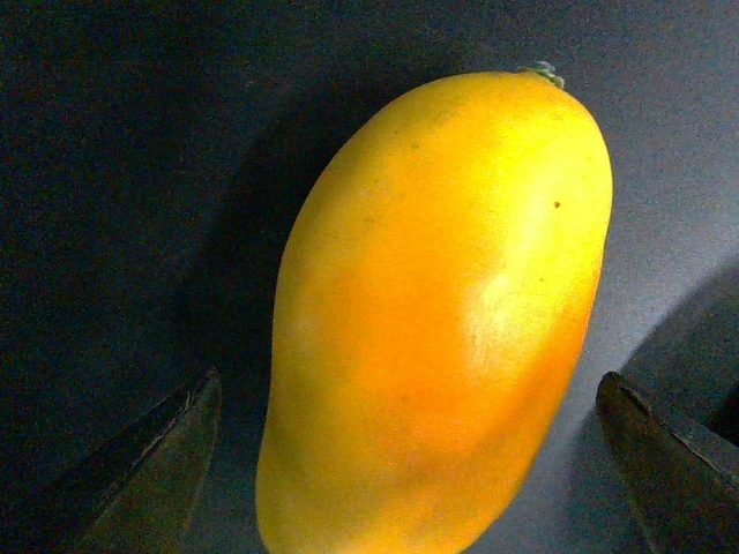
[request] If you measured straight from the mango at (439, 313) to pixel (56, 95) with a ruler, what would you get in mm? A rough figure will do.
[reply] 121 millimeters.
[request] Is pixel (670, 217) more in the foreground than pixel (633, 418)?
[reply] No.
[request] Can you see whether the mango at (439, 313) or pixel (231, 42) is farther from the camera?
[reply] Pixel (231, 42).
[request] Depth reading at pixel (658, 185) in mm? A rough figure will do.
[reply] 112 millimeters.
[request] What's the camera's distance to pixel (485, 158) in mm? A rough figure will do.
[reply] 71 millimeters.
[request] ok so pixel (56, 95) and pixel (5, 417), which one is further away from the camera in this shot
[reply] Pixel (5, 417).
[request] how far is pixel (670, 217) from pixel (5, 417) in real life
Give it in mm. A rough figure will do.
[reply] 200 millimeters.
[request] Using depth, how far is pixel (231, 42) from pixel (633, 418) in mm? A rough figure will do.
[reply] 125 millimeters.
